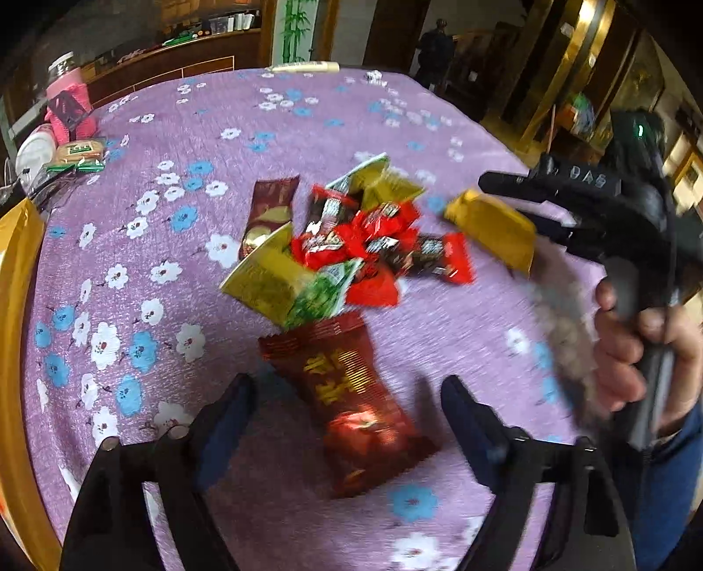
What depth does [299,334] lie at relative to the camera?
110 mm

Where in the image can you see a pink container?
[70,106]

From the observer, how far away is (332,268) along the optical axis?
0.13 m

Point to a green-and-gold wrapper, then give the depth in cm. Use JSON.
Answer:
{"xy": [290, 286], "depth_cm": 12.0}

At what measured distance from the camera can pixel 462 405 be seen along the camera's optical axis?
0.280 ft

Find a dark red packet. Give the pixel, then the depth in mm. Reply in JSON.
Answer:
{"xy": [352, 404], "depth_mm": 93}

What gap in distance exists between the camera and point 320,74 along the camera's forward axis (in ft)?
1.18

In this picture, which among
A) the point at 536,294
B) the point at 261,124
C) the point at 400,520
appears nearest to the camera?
the point at 400,520

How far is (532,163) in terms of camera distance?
152.9 cm

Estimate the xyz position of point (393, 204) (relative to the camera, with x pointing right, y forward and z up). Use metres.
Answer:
(0.028, 0.153, 0.059)

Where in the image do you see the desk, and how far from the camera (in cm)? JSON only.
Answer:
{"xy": [264, 123], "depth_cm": 24.0}

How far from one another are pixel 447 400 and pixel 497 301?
0.10 metres

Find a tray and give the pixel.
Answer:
[18,308]

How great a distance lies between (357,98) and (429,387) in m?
0.39

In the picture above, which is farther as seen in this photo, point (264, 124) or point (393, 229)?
point (264, 124)

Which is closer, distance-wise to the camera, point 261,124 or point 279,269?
point 279,269

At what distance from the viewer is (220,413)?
76 millimetres

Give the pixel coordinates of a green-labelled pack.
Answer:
(81, 154)

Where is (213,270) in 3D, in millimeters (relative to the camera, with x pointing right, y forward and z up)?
(-78, 143, 19)

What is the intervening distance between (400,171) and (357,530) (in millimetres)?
263

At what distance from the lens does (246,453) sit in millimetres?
100

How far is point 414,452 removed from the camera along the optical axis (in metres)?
0.09

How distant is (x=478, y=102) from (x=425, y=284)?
2.94m
